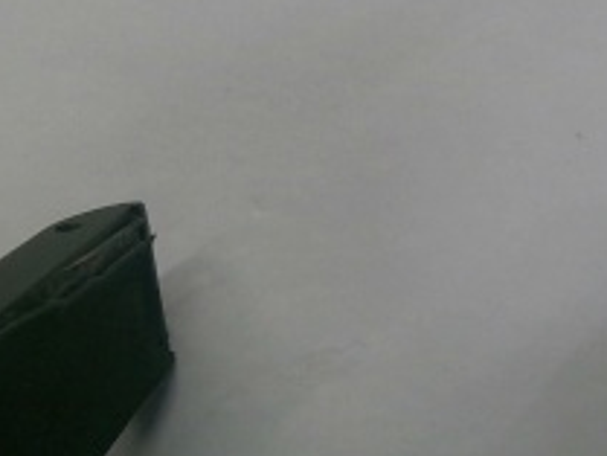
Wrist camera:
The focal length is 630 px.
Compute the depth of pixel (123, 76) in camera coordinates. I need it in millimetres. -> 119 mm
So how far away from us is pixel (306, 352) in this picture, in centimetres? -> 9.3 cm
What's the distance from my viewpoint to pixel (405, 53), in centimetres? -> 11.3 cm
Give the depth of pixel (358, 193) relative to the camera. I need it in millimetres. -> 102 mm
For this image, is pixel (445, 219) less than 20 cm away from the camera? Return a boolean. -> True
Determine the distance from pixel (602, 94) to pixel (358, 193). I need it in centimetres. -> 4.7 cm
